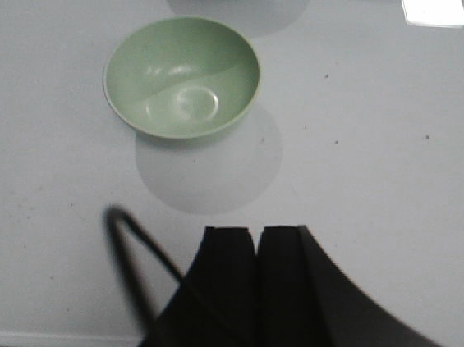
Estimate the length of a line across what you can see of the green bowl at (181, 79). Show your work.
Actual size ~ 13.3 cm
Edges: (104, 78), (259, 78)
Size in the image = 259 - 104 = 155 px
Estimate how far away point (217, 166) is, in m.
0.367
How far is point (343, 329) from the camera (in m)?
0.073
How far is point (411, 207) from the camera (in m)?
0.353
